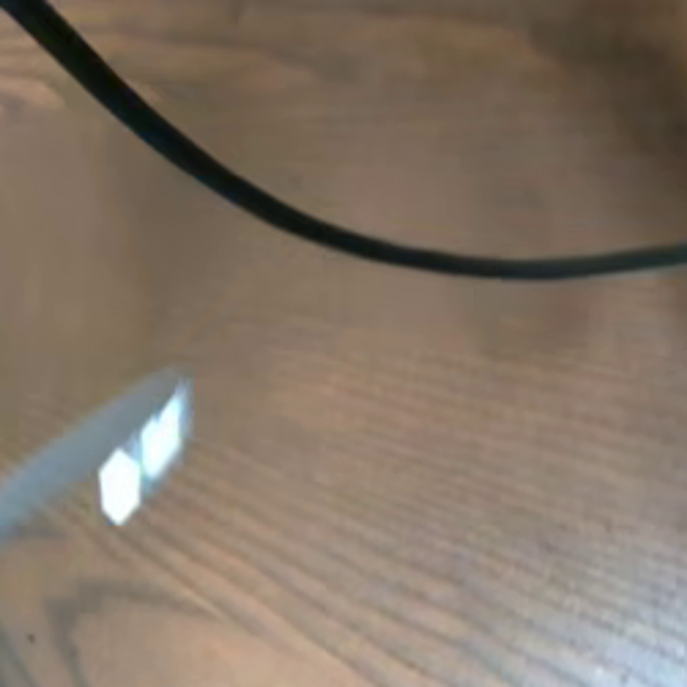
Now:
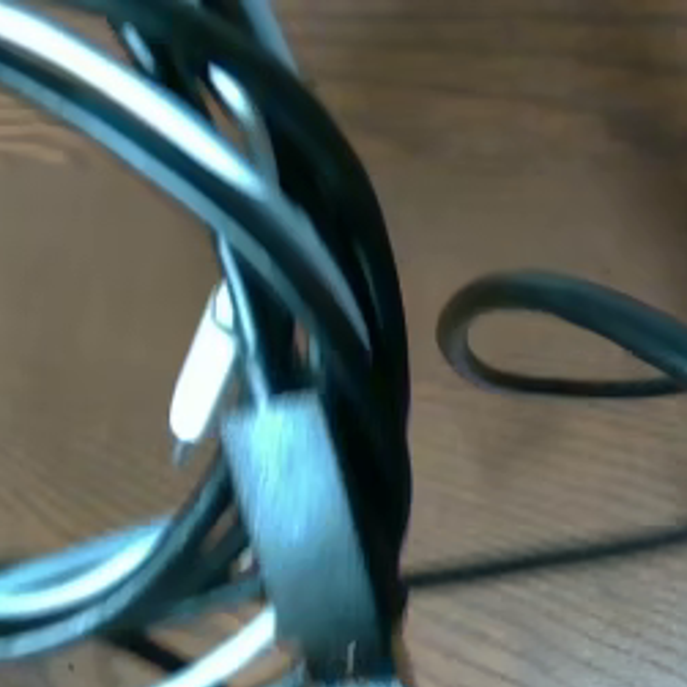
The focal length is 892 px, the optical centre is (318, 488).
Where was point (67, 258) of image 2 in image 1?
[5, 214]
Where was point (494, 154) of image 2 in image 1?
[419, 77]
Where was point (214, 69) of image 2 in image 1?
moved
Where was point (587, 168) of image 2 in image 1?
[514, 86]
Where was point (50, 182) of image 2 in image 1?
out of view
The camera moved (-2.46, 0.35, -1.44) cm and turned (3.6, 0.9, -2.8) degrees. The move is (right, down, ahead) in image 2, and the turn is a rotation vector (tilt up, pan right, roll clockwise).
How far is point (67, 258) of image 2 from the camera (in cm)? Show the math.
Same point in image 1: (5, 214)
Lens distortion: small
With the camera's turn undone = (5, 214) rotated by (-3.6, -0.9, 2.8) degrees = (7, 258)
Disparity in x = 7 - 67 = -60 px
Pixels from centre = 7 - 318 = -311 px
Depth = (focal length × move right - pixels from centre × move ahead) / disparity = (892 × (-2.46) - (-311) × (-1.44)) / (-60) = (-2194.32 - 447.84) / (-60) = -2642.16 / (-60) = 44.0 cm
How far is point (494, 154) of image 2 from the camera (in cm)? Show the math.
Same point in image 1: (419, 77)
Lens distortion: small
With the camera's turn undone = (419, 77) rotated by (-3.6, -0.9, 2.8) degrees = (420, 149)
Disparity in x = 420 - 494 = -74 px
Pixels from centre = 420 - 318 = 102 px
Depth = (focal length × move right - pixels from centre × move ahead) / disparity = (892 × (-2.46) - 102 × (-1.44)) / (-74) = (-2194.32 - (-146.88)) / (-74) = -2047.44 / (-74) = 27.7 cm
